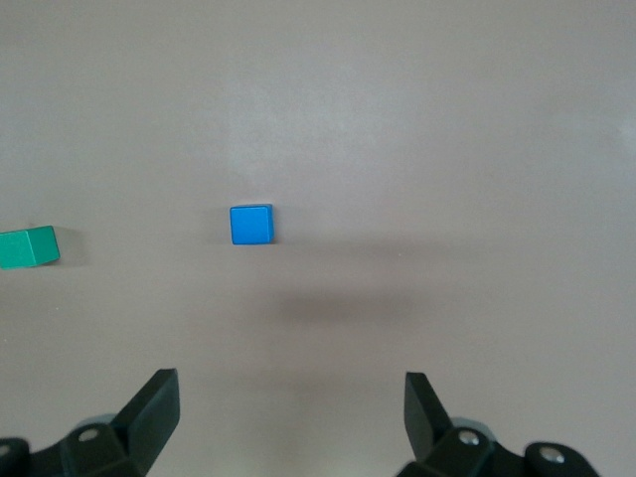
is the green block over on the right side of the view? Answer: no, the green block is on the left side.
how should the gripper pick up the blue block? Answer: close the jaws on opposite sides
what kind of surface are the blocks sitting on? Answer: a plain, smooth greyish surface
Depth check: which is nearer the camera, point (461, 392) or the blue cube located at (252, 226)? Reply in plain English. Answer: The blue cube located at (252, 226) is nearer.
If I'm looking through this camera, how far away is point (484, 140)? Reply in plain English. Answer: 529mm.
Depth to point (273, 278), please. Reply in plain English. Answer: It's about 563mm away.
